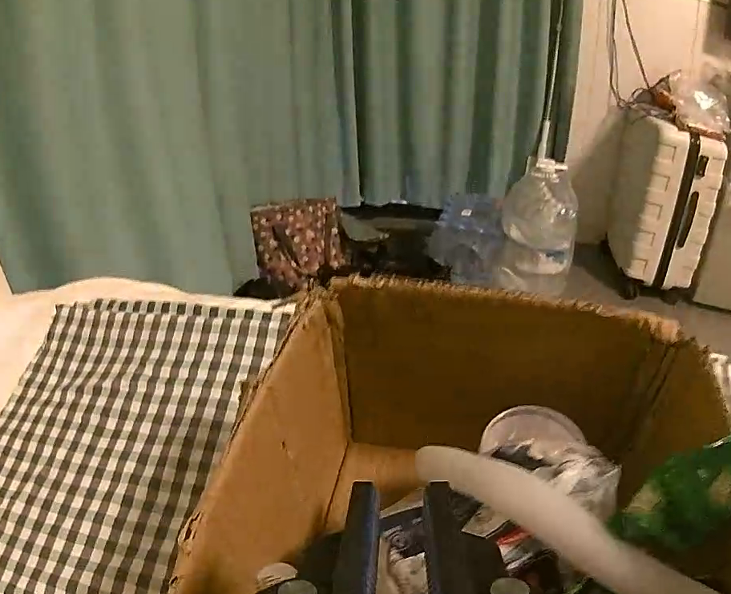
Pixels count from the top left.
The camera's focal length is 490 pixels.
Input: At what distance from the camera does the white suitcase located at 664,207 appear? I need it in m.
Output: 1.379m
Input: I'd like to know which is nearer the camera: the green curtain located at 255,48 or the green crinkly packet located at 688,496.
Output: the green crinkly packet
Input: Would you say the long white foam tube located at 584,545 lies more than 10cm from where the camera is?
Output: yep
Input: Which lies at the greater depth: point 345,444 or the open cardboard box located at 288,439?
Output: point 345,444
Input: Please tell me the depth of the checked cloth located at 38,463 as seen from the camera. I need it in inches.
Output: 13.2in
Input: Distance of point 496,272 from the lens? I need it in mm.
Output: 1555mm
